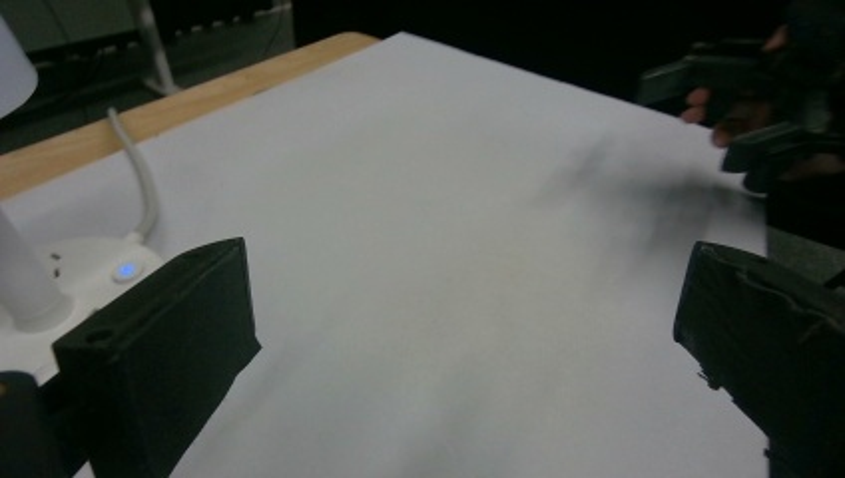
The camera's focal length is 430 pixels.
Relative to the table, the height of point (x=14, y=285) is six centimetres.
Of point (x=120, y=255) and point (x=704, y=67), point (x=120, y=255) is lower.
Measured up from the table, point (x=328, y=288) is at zero centimetres.
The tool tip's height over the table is fourteen centimetres.
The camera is twenty-two centimetres above the table.
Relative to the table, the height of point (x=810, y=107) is twelve centimetres.
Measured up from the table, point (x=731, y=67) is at twelve centimetres.
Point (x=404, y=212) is zero centimetres above the table.
